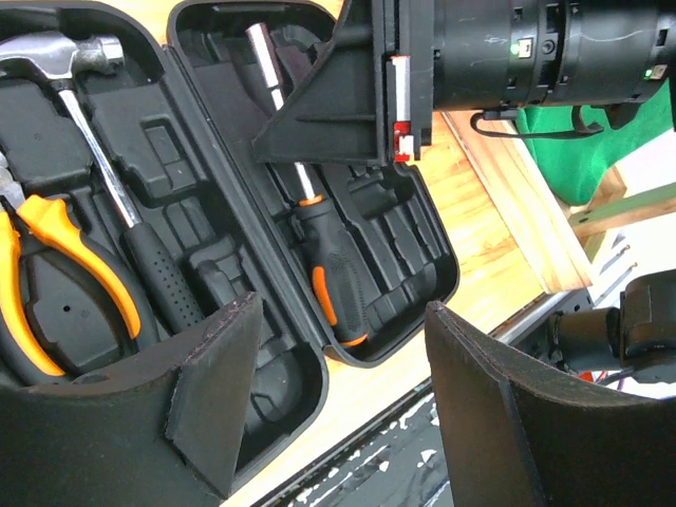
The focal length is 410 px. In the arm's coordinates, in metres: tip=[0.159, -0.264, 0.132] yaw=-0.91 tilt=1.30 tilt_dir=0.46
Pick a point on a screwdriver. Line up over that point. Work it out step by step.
Screwdriver: at (332, 250)
Where the gripper would land: (241, 341)
Offset right in the picture ≈ 0.050 m
Offset up in the picture ≈ 0.063 m
Picture right, in the arm's axes = (cos(yaw), sin(yaw)) = (cos(-0.91), sin(-0.91)) = (0.614, -0.790)
Picture up, in the arm's axes = (-sin(yaw), cos(yaw)) = (0.790, 0.614)
Move = offset right × picture right + offset up × picture up = 0.050 × (0.614, -0.790) + 0.063 × (0.790, 0.614) = (0.080, -0.001) m
New position = tip + move = (0.159, -0.264) + (0.080, -0.001) = (0.239, -0.265) m
Distance to move = √(0.080² + (-0.001)²) = 0.080 m
Already lined up (within 0.02 m)? 0.080 ≥ 0.02, so no
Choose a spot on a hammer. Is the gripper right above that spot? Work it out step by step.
Hammer: at (48, 57)
Where the gripper would land: (241, 341)
Offset right in the picture ≈ -0.117 m
Offset up in the picture ≈ 0.124 m
Picture right, in the arm's axes = (cos(yaw), sin(yaw)) = (cos(-0.91), sin(-0.91)) = (0.614, -0.790)
Picture up, in the arm's axes = (-sin(yaw), cos(yaw)) = (0.790, 0.614)
Move = offset right × picture right + offset up × picture up = -0.117 × (0.614, -0.790) + 0.124 × (0.790, 0.614) = (0.026, 0.169) m
New position = tip + move = (0.159, -0.264) + (0.026, 0.169) = (0.185, -0.095) m
Distance to move = √(0.026² + 0.169²) = 0.171 m
Lined up (within 0.02 m)? 0.171 ≥ 0.02, so no
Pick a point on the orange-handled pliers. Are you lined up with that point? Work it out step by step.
Orange-handled pliers: at (45, 217)
Where the gripper would land: (241, 341)
Offset right in the picture ≈ -0.099 m
Offset up in the picture ≈ 0.043 m
Picture right, in the arm's axes = (cos(yaw), sin(yaw)) = (cos(-0.91), sin(-0.91)) = (0.614, -0.790)
Picture up, in the arm's axes = (-sin(yaw), cos(yaw)) = (0.790, 0.614)
Move = offset right × picture right + offset up × picture up = -0.099 × (0.614, -0.790) + 0.043 × (0.790, 0.614) = (-0.027, 0.105) m
New position = tip + move = (0.159, -0.264) + (-0.027, 0.105) = (0.132, -0.159) m
Distance to move = √((-0.027)² + 0.105²) = 0.108 m
Lined up (within 0.02 m)? 0.108 ≥ 0.02, so no
